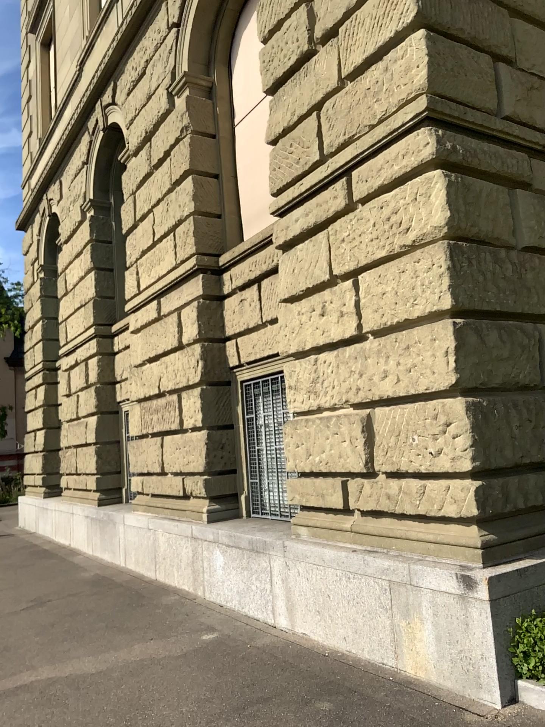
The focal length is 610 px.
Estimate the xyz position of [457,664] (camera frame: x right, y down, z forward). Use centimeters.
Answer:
(104, 174, 342)

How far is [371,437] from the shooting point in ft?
14.1

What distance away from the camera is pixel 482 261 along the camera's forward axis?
4.19 metres

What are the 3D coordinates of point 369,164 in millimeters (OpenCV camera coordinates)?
(733, -1432, 4559)

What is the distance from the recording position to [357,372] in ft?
14.7

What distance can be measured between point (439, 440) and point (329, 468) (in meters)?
1.13

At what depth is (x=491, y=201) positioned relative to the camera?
171 inches

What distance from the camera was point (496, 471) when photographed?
3.91 m

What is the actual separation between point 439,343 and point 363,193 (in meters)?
1.38

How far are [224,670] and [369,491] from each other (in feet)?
5.07

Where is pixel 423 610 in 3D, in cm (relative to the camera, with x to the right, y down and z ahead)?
(93, 156, 372)

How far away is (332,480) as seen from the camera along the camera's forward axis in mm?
4676

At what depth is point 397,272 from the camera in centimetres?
418

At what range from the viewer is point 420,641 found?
12.2 ft

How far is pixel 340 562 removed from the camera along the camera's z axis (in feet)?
14.2

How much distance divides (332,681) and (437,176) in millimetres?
3272
